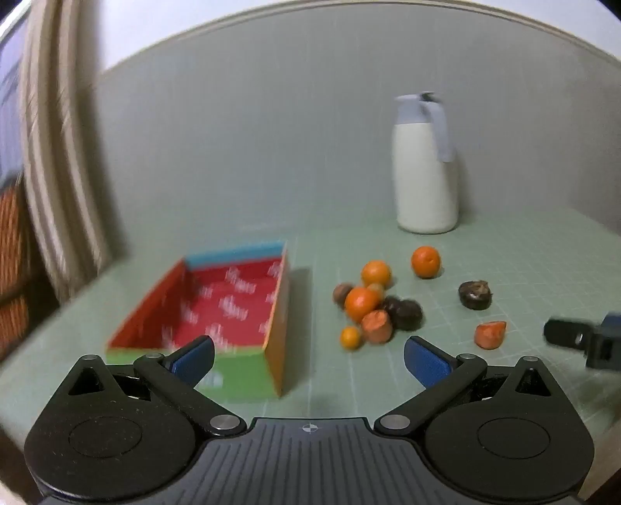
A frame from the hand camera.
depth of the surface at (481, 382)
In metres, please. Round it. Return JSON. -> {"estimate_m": 0.08}
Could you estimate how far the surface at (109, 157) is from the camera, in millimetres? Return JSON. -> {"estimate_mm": 616}
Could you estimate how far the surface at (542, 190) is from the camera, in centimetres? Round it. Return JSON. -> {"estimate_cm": 57}
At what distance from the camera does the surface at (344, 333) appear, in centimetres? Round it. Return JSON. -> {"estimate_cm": 28}
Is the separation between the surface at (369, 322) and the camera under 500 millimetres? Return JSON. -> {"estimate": true}
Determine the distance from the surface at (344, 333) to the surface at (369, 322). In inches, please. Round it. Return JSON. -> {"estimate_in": 1}
